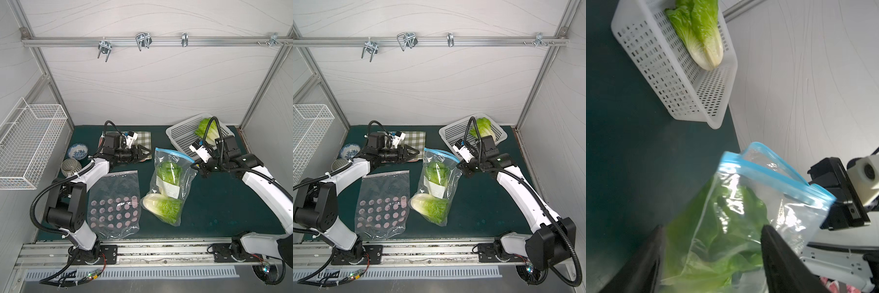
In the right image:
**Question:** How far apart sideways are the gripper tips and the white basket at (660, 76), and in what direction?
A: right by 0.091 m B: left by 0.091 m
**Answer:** B

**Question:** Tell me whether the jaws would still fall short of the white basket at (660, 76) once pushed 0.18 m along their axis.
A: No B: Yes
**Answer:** B

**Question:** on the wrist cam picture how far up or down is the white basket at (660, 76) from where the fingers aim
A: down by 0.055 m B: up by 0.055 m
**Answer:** B

